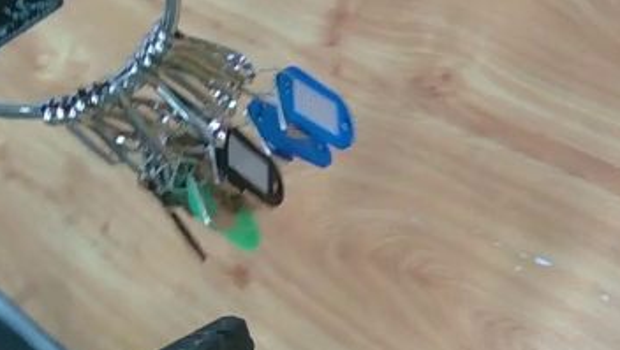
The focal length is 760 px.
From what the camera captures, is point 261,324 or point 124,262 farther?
point 124,262

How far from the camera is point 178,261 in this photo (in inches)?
20.58

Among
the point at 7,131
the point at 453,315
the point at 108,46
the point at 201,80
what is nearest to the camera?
the point at 201,80

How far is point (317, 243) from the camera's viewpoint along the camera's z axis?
46.0 centimetres

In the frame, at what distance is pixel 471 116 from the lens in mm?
421

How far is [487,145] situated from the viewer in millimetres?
410

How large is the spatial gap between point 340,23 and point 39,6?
0.978 ft

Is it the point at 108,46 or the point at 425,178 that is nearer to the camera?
the point at 425,178

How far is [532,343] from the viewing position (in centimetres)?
36.4

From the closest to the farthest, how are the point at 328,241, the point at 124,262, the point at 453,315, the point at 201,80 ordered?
the point at 201,80 < the point at 453,315 < the point at 328,241 < the point at 124,262

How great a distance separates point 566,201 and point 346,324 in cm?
14.5

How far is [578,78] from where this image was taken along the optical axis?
38.7cm

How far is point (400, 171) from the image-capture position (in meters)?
0.44

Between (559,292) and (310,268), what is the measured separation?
0.16 meters

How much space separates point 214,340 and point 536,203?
0.928 ft

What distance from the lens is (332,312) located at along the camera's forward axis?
442 millimetres

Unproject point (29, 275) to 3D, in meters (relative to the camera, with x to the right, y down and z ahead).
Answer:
(-0.201, 0.076, 0.607)

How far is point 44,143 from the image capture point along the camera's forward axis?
63.8 cm

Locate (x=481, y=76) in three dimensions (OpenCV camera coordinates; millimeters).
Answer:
(97, -56, 423)

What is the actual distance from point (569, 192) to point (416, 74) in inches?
4.85

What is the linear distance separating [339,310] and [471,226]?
9.4 centimetres

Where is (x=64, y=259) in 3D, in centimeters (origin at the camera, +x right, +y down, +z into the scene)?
(-17.2, 6.3, 58.9)
